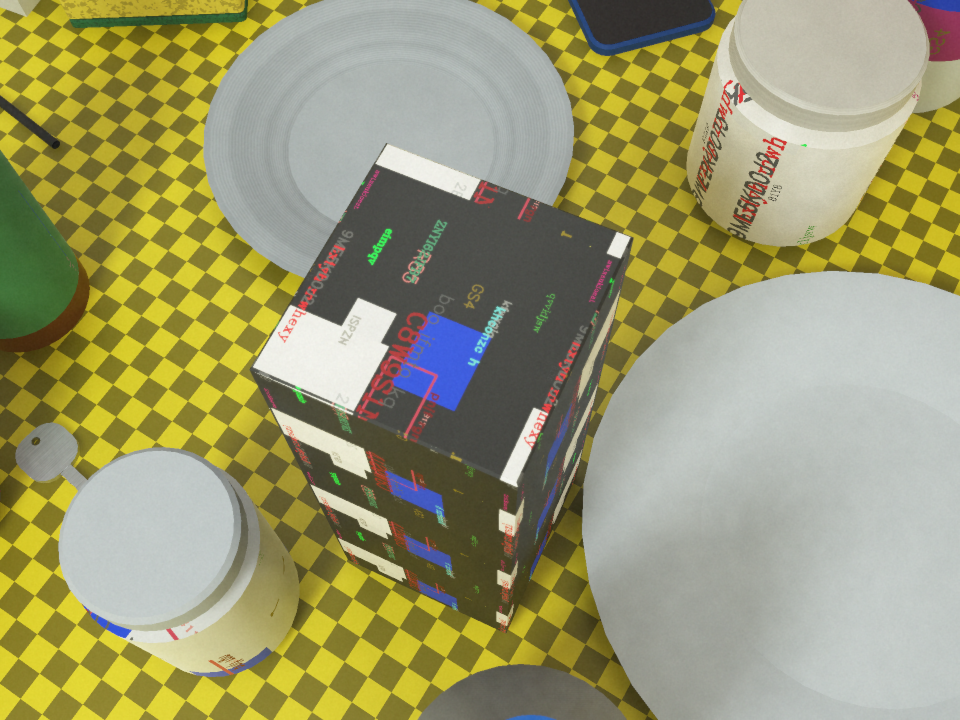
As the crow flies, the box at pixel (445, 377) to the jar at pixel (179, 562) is 0.13 m.
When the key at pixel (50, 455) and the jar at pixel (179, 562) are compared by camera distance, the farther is the key.
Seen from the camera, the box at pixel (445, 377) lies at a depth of 0.26 m.
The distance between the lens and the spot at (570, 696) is 0.27 m.
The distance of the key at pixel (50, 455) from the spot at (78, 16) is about 0.25 m.
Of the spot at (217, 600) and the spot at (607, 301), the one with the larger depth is the spot at (217, 600).
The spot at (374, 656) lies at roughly 0.43 m from the camera.
